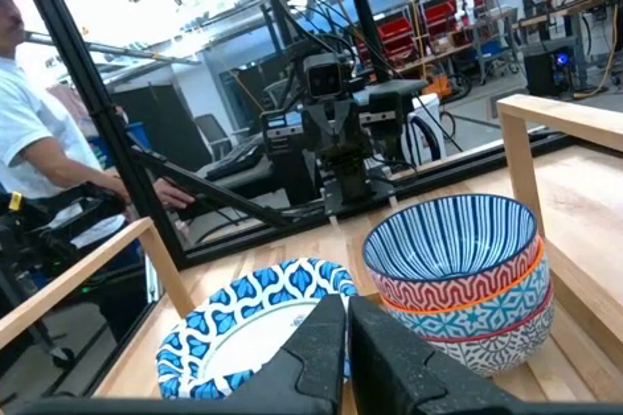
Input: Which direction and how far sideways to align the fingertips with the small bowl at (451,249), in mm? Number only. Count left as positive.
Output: -108
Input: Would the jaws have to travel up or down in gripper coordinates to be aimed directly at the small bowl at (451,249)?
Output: down
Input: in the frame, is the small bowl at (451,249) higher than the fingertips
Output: yes
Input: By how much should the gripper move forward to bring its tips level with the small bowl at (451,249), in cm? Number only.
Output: 23.8
